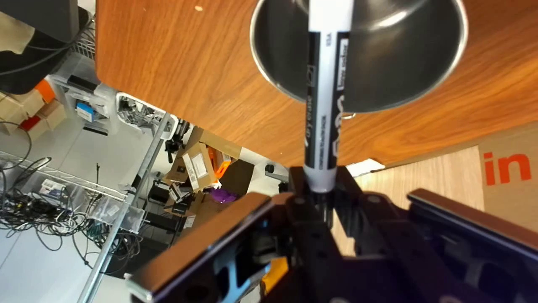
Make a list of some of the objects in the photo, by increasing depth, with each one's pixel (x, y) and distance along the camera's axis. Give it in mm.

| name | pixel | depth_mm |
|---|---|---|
| metal bowl | [400, 51] | 183 |
| brown cardboard box | [508, 160] | 266 |
| clear plastic bin | [72, 195] | 1187 |
| metal wire shelf | [88, 185] | 1245 |
| clear plastic bin | [107, 211] | 1255 |
| brown cardboard box | [31, 102] | 1374 |
| clear plastic bin | [77, 65] | 1408 |
| brown cardboard box | [41, 126] | 1513 |
| brown cardboard box | [53, 112] | 1524 |
| brown cardboard box | [197, 161] | 1605 |
| brown cardboard box | [178, 173] | 2289 |
| purple cloth | [221, 195] | 2327 |
| brown cardboard box | [208, 208] | 2708 |
| brown cardboard box | [195, 204] | 2791 |

